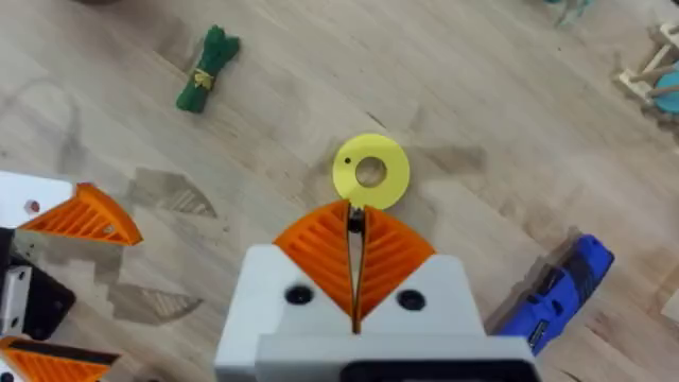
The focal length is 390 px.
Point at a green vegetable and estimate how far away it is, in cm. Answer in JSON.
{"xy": [207, 68], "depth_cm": 43.1}
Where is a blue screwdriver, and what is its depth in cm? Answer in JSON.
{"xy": [552, 297], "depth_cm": 43.6}
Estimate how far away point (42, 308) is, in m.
0.449
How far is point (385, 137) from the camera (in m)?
0.441
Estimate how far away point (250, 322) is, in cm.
12.1
